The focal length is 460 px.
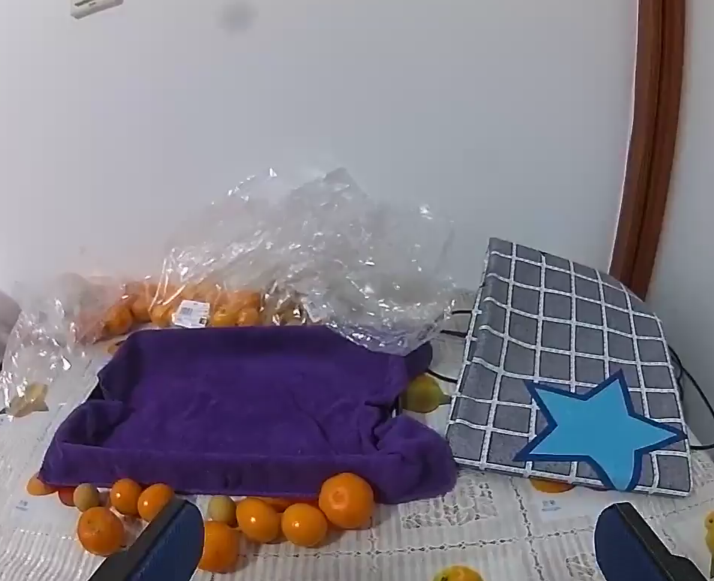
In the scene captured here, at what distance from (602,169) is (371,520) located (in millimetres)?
597

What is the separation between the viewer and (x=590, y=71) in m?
0.562

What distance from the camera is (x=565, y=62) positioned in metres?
0.560

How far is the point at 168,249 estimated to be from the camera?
62.8 cm

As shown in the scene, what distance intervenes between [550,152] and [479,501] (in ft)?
1.660

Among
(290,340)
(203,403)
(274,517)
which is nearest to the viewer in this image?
(274,517)

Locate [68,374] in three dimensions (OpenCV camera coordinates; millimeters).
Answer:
(-388, 93, 524)

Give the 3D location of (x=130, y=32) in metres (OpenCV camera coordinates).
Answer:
(-0.336, -0.392, 0.546)

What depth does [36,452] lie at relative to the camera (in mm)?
394

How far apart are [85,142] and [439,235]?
0.559m

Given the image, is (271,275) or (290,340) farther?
(271,275)

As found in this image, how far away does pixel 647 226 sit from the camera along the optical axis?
1.973 feet

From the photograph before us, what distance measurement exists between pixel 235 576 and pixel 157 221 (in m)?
0.543

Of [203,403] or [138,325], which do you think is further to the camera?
[138,325]

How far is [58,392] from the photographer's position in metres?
0.489

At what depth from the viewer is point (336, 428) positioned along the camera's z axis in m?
0.418

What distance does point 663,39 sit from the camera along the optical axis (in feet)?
1.594

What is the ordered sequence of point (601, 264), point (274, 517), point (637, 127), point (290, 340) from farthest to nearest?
point (601, 264), point (637, 127), point (290, 340), point (274, 517)

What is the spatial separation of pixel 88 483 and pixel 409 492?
30.2 cm

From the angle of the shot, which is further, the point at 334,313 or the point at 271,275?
the point at 271,275

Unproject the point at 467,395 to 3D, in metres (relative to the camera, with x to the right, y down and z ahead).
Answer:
(0.108, 0.102, 0.434)

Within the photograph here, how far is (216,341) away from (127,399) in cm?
12.7

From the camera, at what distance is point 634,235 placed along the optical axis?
621 millimetres
